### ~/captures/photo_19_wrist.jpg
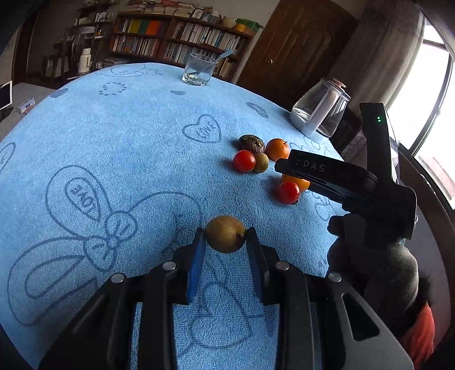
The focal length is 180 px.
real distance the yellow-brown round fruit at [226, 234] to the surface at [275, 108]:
0.517 m
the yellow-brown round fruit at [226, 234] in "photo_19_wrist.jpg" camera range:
0.109 m
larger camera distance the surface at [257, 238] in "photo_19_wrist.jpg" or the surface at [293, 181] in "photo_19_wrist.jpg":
the surface at [293, 181] in "photo_19_wrist.jpg"
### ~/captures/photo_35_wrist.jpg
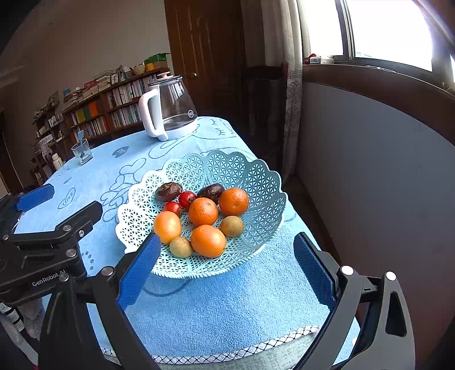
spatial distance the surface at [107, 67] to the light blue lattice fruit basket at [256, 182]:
2.261 m
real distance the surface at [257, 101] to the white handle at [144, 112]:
1.005 m
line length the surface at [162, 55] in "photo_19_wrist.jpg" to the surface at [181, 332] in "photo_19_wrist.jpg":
2.069 m
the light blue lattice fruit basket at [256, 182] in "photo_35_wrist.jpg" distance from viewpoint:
0.252 m
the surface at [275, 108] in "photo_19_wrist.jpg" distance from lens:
0.508 m
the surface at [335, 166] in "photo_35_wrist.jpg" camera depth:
0.715 m
